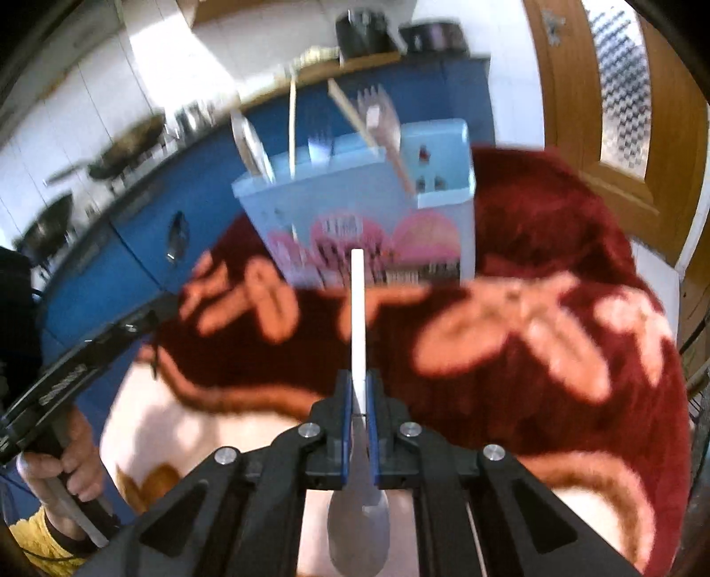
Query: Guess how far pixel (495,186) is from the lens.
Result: That's 0.276 metres.
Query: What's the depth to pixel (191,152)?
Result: 0.484 metres.
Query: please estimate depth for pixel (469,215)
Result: I'd estimate 0.172 metres.
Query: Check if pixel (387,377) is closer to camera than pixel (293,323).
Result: yes
